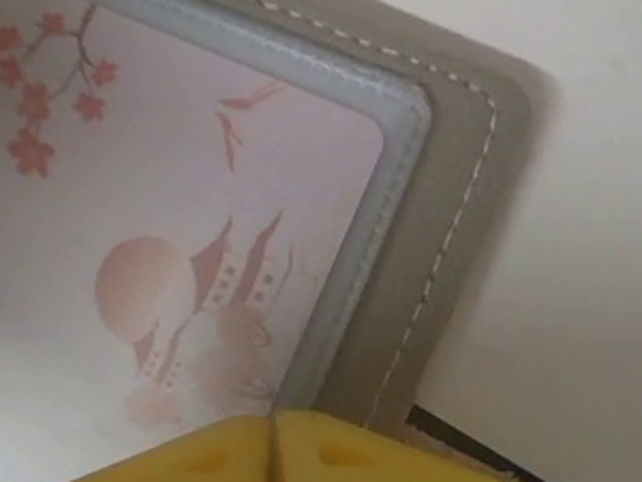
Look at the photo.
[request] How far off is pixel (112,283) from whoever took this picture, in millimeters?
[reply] 100 mm
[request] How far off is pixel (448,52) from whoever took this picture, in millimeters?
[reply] 102 mm
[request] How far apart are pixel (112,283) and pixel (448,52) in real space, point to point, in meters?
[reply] 0.049 m
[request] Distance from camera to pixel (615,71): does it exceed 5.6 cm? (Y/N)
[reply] Y
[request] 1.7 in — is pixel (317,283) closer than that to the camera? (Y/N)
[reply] N
